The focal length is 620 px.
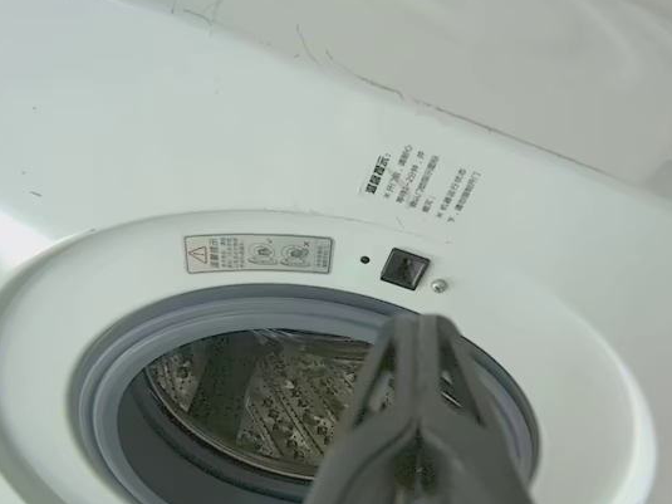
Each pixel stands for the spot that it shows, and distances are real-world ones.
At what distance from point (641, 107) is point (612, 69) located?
58 millimetres

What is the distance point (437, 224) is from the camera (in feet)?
0.980

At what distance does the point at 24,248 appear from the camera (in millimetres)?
343

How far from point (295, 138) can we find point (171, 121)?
0.178 ft

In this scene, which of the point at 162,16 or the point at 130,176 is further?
the point at 130,176

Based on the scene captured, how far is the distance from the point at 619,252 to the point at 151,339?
279 millimetres

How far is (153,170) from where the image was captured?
30.2cm

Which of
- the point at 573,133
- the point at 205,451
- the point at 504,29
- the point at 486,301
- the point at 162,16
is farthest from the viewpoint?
the point at 205,451

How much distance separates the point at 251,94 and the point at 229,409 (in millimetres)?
482

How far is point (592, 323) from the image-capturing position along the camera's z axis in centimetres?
32.4

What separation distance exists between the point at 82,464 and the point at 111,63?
0.351 meters

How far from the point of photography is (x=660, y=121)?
1.207 feet

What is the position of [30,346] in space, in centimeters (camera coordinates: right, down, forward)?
(-19.4, 6.1, 41.6)

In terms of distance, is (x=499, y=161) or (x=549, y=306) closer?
(x=499, y=161)

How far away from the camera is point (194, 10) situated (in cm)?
26.3

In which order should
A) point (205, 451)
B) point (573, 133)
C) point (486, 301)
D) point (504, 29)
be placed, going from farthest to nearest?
point (205, 451) → point (504, 29) → point (486, 301) → point (573, 133)

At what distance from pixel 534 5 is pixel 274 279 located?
1.039 feet

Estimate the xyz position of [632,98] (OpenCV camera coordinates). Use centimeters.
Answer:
(18.8, -9.8, 38.1)

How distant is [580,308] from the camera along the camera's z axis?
1.042ft

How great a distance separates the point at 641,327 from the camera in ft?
1.055

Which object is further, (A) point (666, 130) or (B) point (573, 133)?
(A) point (666, 130)

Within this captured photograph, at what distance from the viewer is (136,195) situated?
1.024 feet

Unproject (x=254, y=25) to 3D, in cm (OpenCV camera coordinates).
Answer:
(-3.3, -9.3, 26.9)
